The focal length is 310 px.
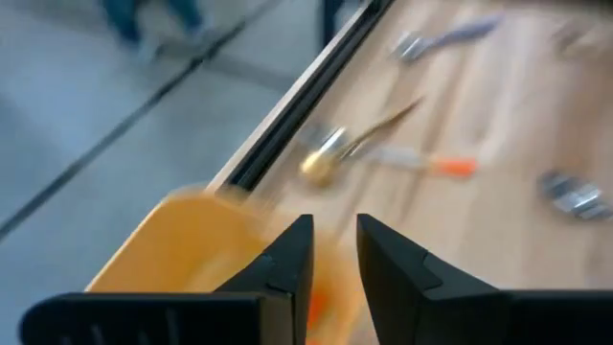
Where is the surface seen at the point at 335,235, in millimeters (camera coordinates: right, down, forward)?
(24, 52, 270)

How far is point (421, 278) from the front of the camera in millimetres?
62

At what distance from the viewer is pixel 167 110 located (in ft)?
5.756

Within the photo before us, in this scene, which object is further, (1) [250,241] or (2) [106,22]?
(2) [106,22]

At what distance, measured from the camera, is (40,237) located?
1.307 m

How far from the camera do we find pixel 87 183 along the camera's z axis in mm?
1468

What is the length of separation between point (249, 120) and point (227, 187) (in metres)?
1.420

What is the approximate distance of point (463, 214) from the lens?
10.72 inches

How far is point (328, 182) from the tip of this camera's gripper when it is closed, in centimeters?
19.4

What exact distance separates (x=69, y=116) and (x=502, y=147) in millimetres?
2184

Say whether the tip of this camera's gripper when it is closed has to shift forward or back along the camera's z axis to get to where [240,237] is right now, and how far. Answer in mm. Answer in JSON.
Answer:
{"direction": "forward", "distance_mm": 124}

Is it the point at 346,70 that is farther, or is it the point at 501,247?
the point at 346,70

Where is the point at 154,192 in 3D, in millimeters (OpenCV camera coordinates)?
(-702, 77, 1410)

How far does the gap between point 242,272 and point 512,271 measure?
25.3 centimetres

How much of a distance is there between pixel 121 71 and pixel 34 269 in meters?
1.342

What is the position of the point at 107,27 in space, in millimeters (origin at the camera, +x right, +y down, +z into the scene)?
(-1570, -1156, 2399)

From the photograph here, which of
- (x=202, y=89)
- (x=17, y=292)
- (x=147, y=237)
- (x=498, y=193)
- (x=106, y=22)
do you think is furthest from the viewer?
(x=106, y=22)

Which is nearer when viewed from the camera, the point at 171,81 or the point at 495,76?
the point at 495,76

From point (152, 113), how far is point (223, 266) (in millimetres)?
1750

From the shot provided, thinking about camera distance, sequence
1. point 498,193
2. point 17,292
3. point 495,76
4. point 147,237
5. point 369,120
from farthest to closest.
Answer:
point 17,292 > point 495,76 > point 369,120 > point 498,193 > point 147,237

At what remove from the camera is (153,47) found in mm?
2176

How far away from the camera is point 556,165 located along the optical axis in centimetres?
29.5

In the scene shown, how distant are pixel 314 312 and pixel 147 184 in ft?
4.701

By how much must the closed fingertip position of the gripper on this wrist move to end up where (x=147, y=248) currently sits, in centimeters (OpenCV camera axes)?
(-11.4, 2.8, 8.8)

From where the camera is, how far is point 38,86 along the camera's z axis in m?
1.982

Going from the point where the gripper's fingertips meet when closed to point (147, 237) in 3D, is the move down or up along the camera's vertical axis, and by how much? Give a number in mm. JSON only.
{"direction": "down", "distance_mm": 20}

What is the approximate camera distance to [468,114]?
13.50 inches
